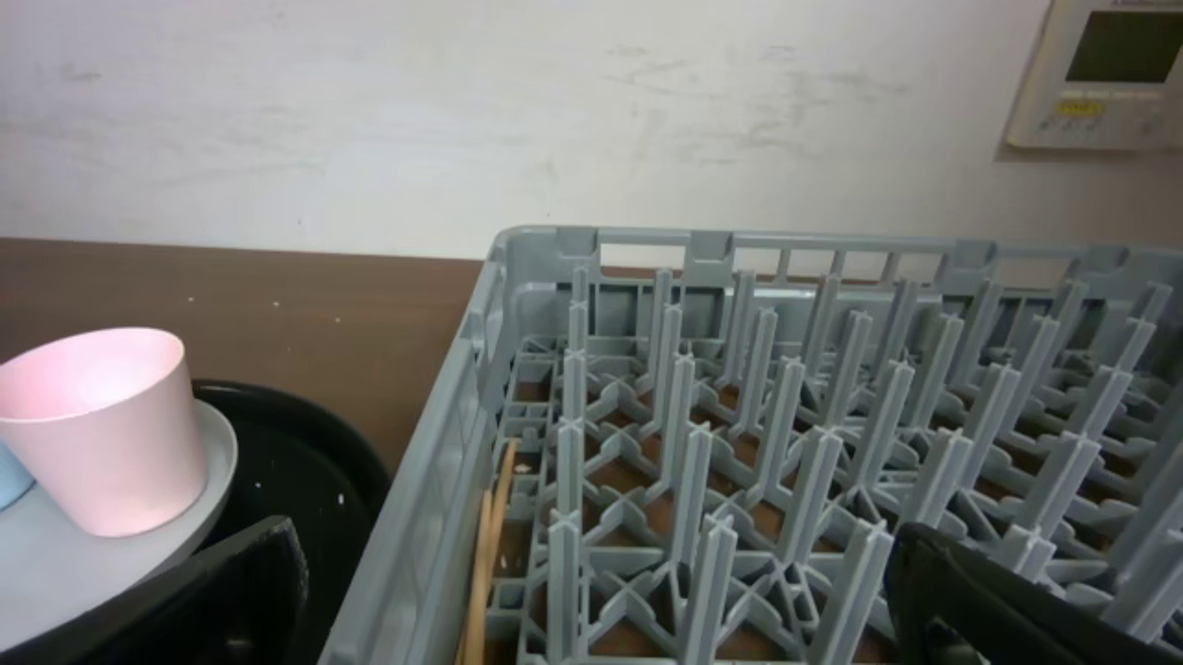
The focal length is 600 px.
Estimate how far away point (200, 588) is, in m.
0.071
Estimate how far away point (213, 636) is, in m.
0.074
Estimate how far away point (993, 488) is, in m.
0.345
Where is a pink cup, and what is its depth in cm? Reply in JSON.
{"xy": [100, 435], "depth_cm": 25.6}
